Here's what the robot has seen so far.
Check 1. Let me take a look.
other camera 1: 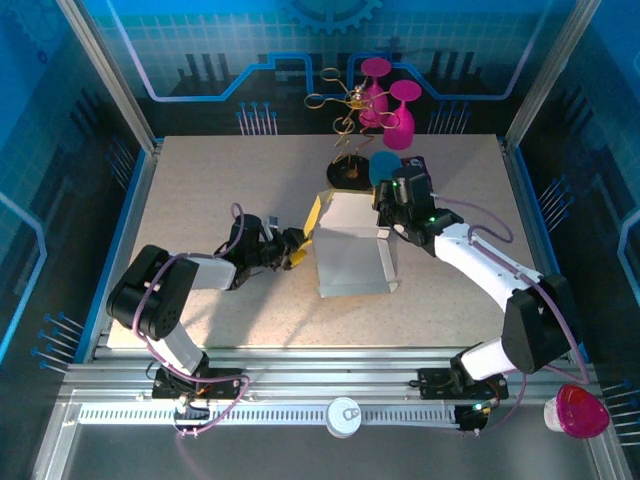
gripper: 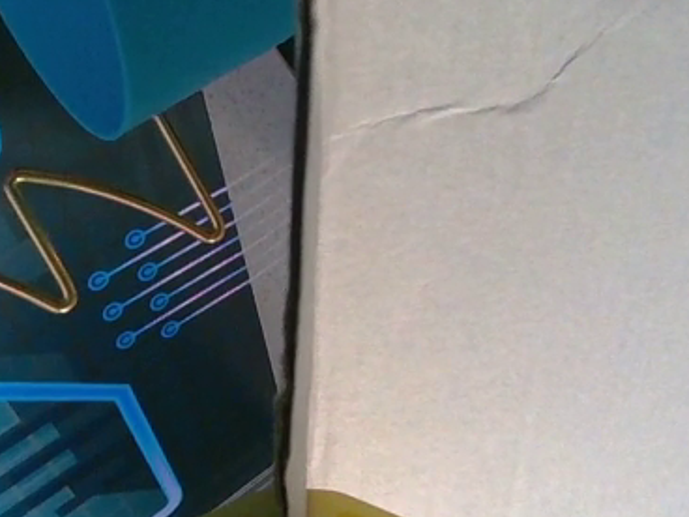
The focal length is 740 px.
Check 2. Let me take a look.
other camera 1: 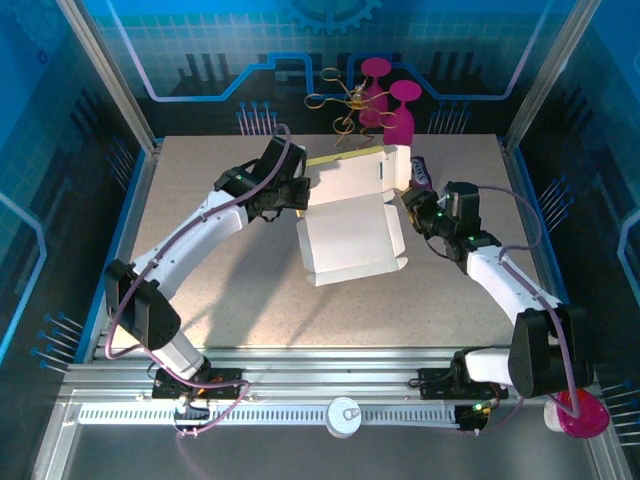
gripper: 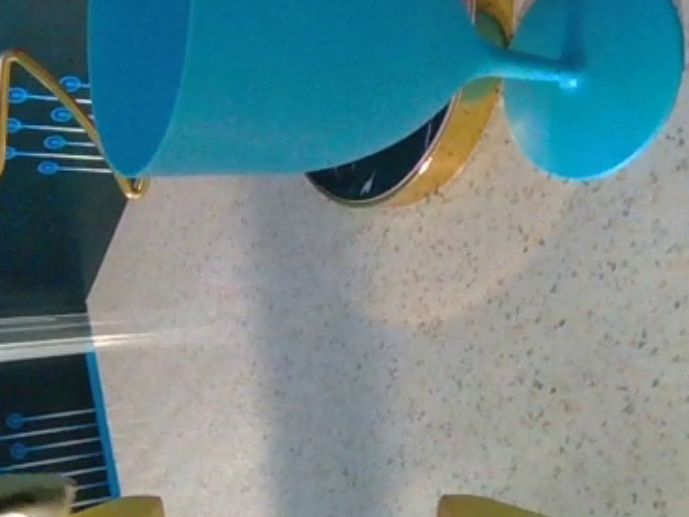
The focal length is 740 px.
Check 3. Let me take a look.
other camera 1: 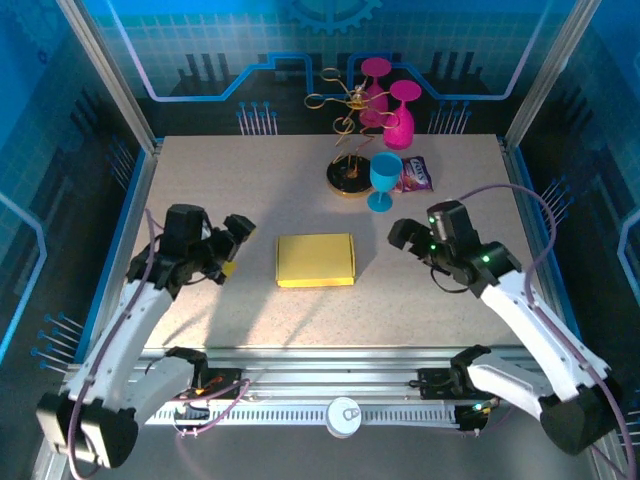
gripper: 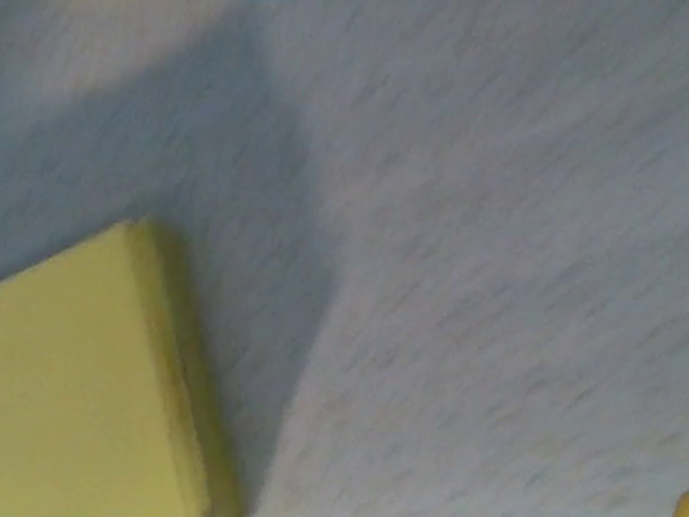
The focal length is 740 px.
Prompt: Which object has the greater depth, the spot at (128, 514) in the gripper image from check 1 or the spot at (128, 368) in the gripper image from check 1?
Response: The more distant is the spot at (128, 514) in the gripper image from check 1.

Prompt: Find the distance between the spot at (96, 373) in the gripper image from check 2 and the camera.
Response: 90.6 cm, roughly.

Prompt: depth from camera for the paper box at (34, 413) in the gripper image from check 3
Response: Somewhere near 32.0 cm.

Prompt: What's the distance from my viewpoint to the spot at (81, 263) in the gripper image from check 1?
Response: The spot at (81, 263) in the gripper image from check 1 sits about 53.7 cm away.

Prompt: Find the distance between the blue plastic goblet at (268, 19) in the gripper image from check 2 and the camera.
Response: 15.4 cm from the camera.

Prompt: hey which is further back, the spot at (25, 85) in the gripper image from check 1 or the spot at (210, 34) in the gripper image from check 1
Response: The spot at (25, 85) in the gripper image from check 1, I'd say.

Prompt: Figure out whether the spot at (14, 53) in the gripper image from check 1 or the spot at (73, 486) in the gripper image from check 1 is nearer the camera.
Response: The spot at (14, 53) in the gripper image from check 1 is in front.

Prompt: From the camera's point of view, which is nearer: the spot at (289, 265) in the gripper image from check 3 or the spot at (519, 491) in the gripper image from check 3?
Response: Closer: the spot at (519, 491) in the gripper image from check 3

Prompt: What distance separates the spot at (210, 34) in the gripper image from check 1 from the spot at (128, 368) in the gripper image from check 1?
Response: Estimated: 53.2 cm.

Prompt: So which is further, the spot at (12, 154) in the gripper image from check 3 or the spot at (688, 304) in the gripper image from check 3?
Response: The spot at (12, 154) in the gripper image from check 3.

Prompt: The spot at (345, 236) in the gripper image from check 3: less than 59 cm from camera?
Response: Yes

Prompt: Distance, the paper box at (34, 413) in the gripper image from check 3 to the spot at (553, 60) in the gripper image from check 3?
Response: Best guess: 26.4 cm.

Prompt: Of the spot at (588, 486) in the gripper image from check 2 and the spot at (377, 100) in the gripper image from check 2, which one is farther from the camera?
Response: The spot at (588, 486) in the gripper image from check 2.

